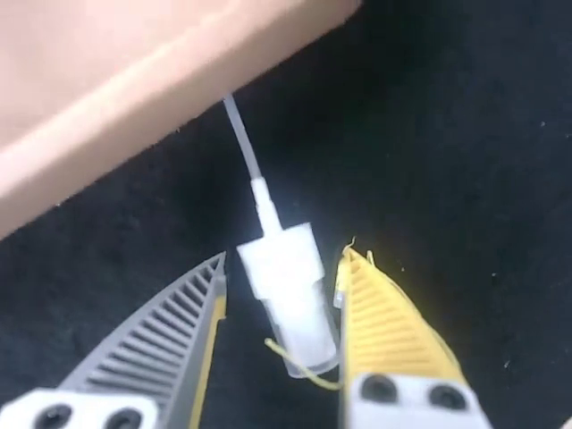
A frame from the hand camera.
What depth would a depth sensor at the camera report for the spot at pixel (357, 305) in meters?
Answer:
0.11 meters
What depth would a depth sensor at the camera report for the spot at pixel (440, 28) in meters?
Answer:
0.15 meters
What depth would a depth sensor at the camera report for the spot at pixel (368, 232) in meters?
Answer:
0.15 meters
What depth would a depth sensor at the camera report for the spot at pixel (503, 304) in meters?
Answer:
0.15 meters
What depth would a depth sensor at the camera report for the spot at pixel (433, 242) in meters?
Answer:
0.15 meters
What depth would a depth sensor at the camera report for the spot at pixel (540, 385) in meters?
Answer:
0.16 meters
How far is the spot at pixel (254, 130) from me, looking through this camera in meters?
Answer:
0.14 meters
